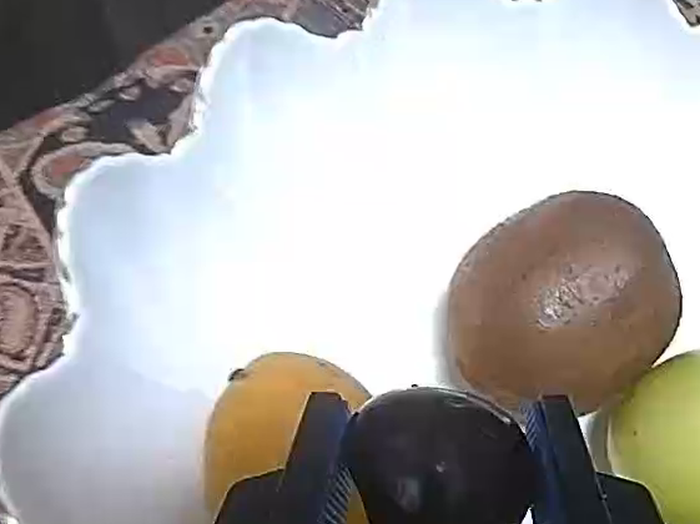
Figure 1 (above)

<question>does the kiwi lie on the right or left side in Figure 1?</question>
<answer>Right</answer>
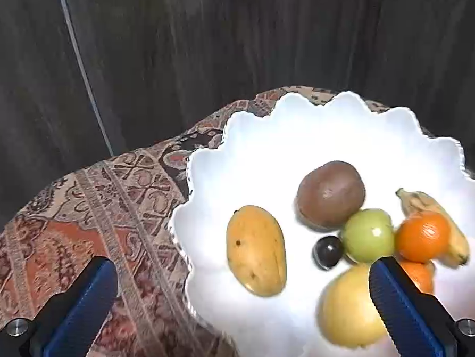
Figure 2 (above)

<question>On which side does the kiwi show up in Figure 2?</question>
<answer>Right</answer>
